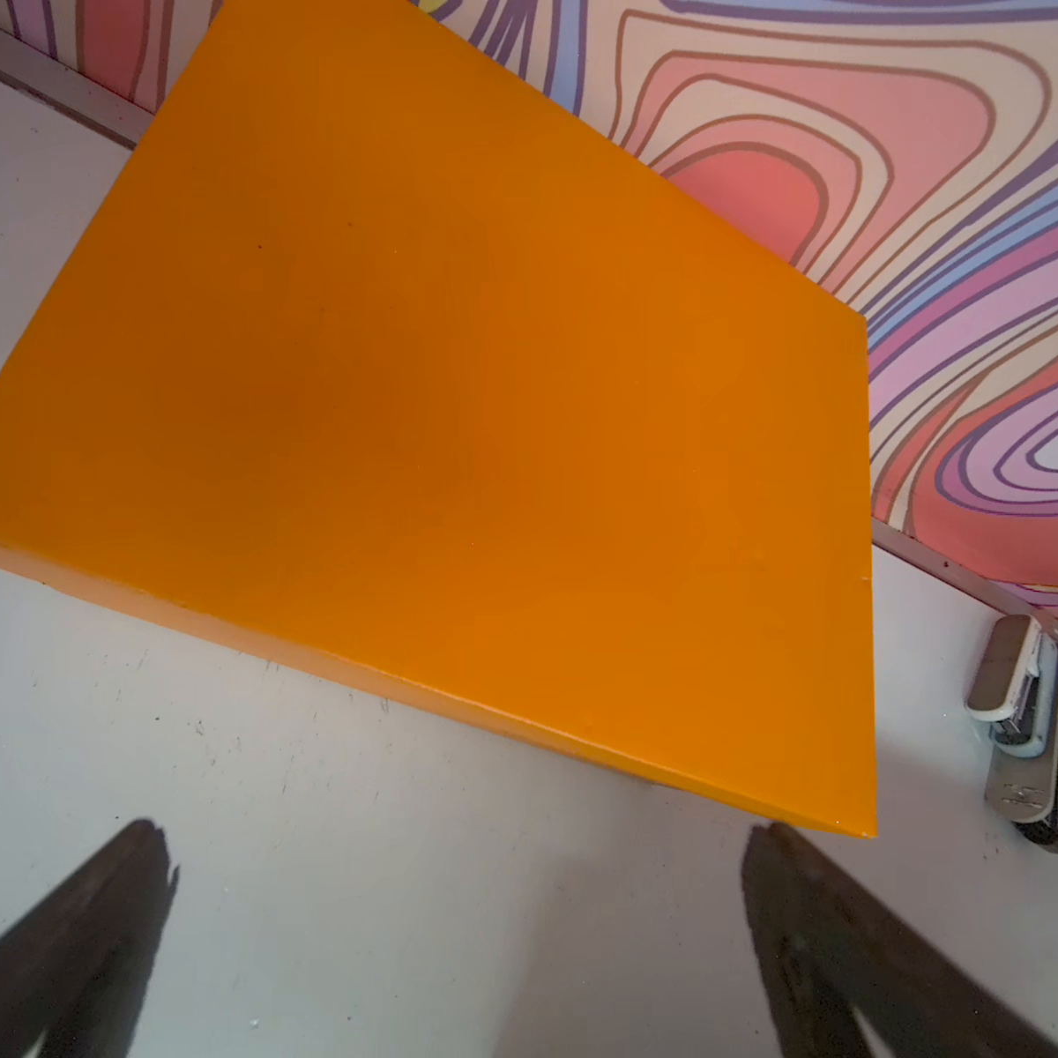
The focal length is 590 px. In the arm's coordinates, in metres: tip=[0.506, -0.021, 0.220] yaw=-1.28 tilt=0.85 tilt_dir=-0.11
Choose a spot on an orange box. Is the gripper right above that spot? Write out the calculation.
Orange box: at (420, 413)
Spot straight below the gripper: (269, 763)
Offset right in the picture ≈ 0.026 m
Offset up in the picture ≈ 0.113 m
Picture right, in the arm's axes = (cos(yaw), sin(yaw)) = (cos(-1.28), sin(-1.28)) = (0.287, -0.958)
Picture up, in the arm's axes = (-sin(yaw), cos(yaw)) = (0.958, 0.287)
Move = offset right × picture right + offset up × picture up = 0.026 × (0.287, -0.958) + 0.113 × (0.958, 0.287) = (0.116, 0.008) m
New position = tip + move = (0.506, -0.021) + (0.116, 0.008) = (0.622, -0.013) m
Length of the move = √(0.116² + 0.008²) = 0.116 m
Lined up (within 0.02 m)? 0.116 ≥ 0.02, so no
